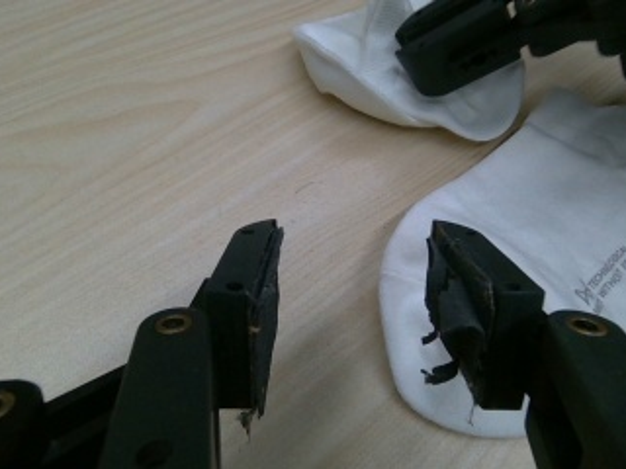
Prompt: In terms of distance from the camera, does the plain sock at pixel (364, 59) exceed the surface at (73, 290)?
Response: Yes

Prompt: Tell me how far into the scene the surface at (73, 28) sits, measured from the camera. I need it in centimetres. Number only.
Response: 19.0

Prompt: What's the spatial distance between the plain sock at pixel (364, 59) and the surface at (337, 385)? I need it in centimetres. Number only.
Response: 12.7

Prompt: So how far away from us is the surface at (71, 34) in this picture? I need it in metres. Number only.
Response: 0.188

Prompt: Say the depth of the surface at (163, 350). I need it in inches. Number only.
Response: 2.5

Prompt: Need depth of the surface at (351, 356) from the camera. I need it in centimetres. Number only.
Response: 12.8

